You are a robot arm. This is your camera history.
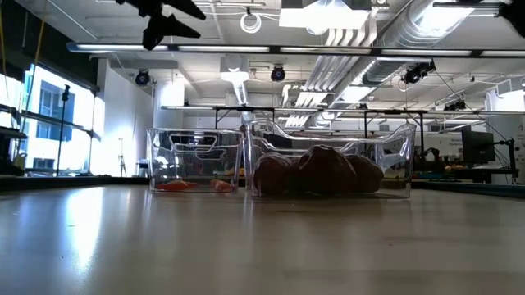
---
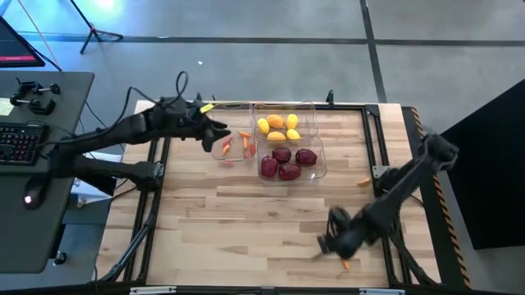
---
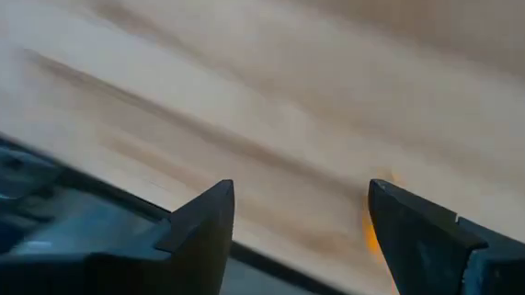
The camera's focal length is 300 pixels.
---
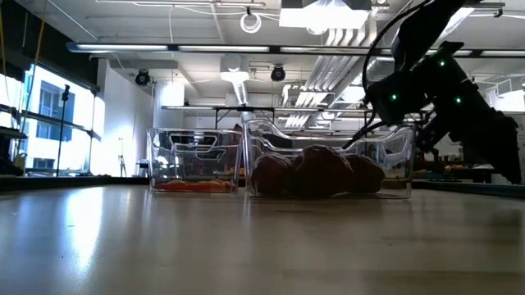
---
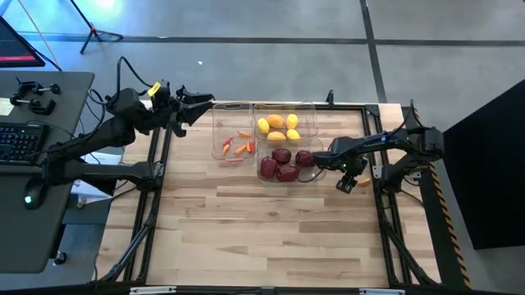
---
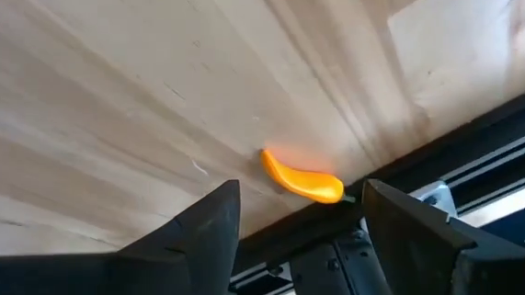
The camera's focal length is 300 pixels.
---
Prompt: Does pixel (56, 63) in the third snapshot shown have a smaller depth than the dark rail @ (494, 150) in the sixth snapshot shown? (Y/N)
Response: N

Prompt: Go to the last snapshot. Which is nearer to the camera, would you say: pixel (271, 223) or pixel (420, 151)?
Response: pixel (420, 151)

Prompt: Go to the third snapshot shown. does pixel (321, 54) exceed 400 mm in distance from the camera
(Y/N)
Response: N

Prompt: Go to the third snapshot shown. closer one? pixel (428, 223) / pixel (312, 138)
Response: pixel (428, 223)

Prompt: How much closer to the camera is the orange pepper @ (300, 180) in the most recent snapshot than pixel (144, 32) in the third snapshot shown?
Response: 49 mm

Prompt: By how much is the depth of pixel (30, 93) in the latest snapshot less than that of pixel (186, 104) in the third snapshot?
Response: 115 mm

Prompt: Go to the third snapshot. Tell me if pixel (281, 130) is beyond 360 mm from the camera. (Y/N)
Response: N

